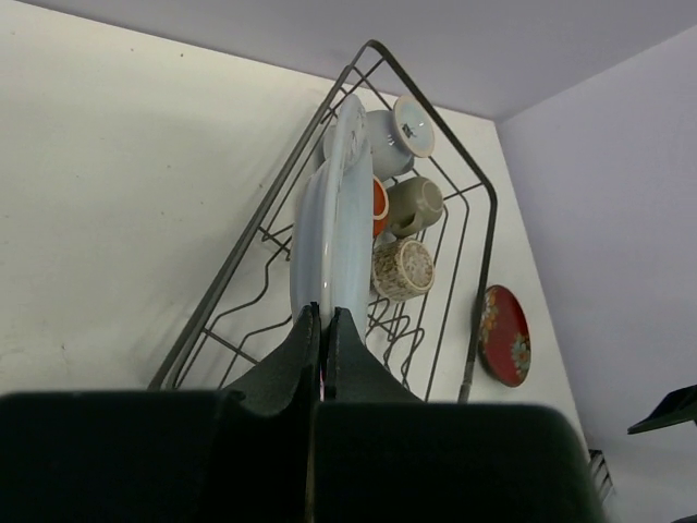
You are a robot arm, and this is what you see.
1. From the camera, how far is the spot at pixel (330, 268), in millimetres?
140
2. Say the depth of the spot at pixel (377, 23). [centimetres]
45.2
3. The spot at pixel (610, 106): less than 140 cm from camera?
Yep
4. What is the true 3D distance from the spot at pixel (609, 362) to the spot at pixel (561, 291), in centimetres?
16.0
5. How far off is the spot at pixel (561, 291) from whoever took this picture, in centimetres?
86.7
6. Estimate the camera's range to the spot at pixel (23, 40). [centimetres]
31.7
